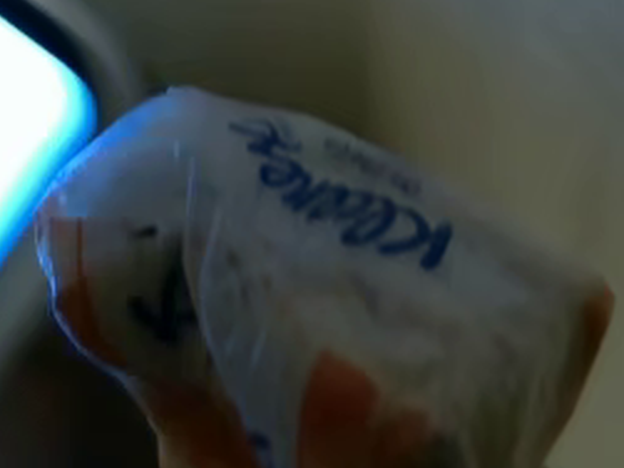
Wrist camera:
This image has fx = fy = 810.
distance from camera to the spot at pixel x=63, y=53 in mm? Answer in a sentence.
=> That's 165 mm.
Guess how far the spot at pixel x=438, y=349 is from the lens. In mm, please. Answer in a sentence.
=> It's roughly 71 mm from the lens.
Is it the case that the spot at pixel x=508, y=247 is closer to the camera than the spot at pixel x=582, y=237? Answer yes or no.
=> yes
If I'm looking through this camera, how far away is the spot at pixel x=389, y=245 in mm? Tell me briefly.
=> Roughly 81 mm.
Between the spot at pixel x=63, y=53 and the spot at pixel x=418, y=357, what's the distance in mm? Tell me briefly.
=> 122 mm or so.
